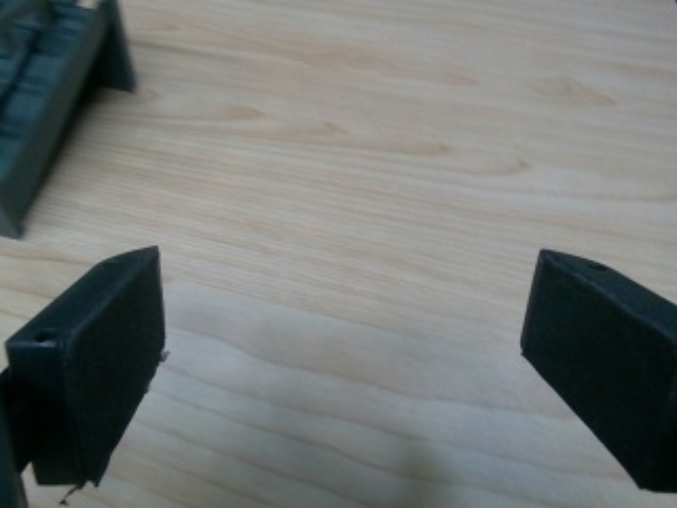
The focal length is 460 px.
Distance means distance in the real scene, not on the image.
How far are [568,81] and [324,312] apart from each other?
190 mm

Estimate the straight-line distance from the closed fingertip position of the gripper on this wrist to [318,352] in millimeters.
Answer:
33

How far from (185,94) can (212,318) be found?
0.399 ft

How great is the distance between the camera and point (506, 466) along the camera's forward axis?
123 mm

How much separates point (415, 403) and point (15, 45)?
0.601 ft

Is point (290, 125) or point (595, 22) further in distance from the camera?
point (595, 22)

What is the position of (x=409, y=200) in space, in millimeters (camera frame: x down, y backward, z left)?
(-21, -180, -27)

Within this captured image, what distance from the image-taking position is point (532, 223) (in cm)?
17.9

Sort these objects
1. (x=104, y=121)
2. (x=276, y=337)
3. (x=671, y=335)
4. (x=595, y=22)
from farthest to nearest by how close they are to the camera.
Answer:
(x=595, y=22)
(x=104, y=121)
(x=276, y=337)
(x=671, y=335)

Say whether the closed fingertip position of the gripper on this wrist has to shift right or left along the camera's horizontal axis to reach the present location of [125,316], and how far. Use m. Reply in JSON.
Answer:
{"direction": "left", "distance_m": 0.034}

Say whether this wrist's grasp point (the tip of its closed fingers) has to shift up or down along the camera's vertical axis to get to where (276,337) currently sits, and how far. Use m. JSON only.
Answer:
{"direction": "down", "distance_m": 0.019}

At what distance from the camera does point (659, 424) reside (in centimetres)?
6.9

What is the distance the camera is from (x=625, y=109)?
0.767ft

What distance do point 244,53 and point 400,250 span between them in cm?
14.3

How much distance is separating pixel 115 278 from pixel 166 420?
0.060m

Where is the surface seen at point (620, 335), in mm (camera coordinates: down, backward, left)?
(13, -75, -44)

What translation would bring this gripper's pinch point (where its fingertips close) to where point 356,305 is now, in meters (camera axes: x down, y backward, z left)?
(0.010, -0.035, -0.007)

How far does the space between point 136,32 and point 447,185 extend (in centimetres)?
18.4

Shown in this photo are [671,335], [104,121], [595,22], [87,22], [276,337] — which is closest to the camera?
[671,335]

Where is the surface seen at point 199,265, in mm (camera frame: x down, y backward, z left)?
(4, -150, 46)

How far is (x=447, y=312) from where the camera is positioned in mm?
151

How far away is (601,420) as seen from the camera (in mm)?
79

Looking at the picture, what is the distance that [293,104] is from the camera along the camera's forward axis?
0.692ft

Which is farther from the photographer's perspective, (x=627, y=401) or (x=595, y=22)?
(x=595, y=22)

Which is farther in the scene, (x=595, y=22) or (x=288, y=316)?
(x=595, y=22)

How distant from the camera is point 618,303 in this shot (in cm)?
7.6

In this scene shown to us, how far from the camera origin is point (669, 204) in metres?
0.193
